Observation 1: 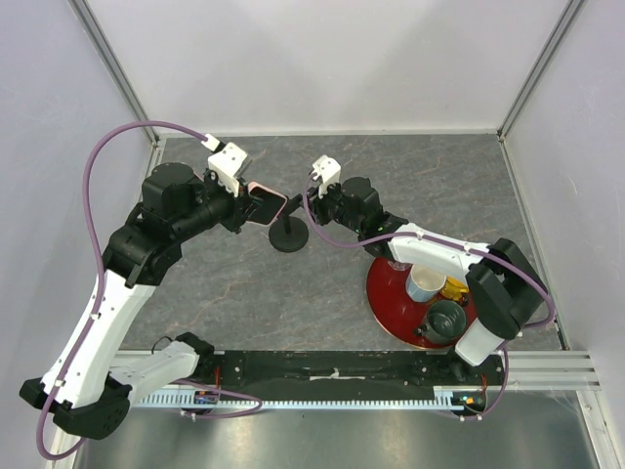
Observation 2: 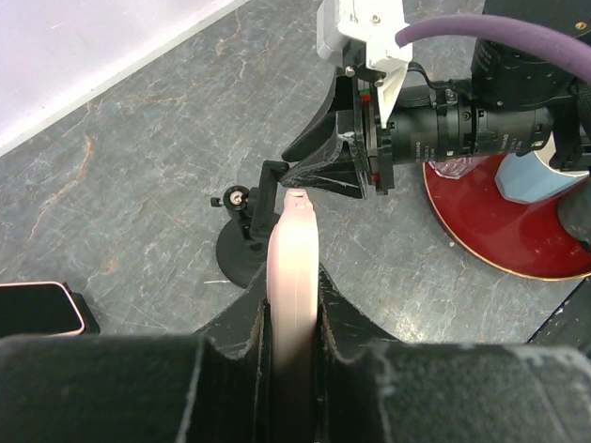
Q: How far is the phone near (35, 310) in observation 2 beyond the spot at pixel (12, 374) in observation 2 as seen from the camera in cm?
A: 36.8 cm.
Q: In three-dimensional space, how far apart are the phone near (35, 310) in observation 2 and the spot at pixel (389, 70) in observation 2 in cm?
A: 43.0 cm.
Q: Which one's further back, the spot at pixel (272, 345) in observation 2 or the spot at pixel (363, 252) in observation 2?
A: The spot at pixel (363, 252) in observation 2.
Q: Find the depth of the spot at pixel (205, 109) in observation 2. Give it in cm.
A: 59.2 cm.
